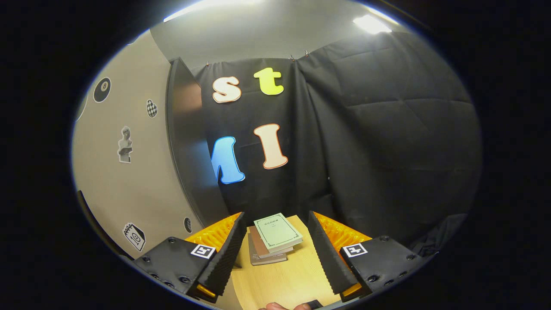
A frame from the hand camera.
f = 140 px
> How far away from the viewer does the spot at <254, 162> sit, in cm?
59 centimetres
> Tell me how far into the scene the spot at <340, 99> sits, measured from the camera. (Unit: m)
0.44 metres
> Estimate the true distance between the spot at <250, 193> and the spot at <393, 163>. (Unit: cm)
59 centimetres
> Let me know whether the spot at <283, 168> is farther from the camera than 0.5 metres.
Yes
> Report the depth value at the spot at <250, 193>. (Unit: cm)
59 centimetres
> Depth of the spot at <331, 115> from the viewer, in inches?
20 inches
